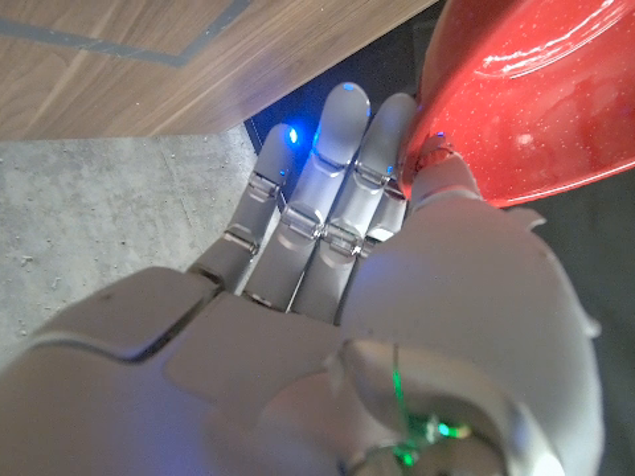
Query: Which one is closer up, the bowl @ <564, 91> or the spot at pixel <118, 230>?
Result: The bowl @ <564, 91>
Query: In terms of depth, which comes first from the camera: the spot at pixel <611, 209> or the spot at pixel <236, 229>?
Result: The spot at pixel <236, 229>
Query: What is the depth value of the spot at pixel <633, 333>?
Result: Approx. 40.1 cm
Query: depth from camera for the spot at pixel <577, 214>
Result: Approx. 40.1 cm
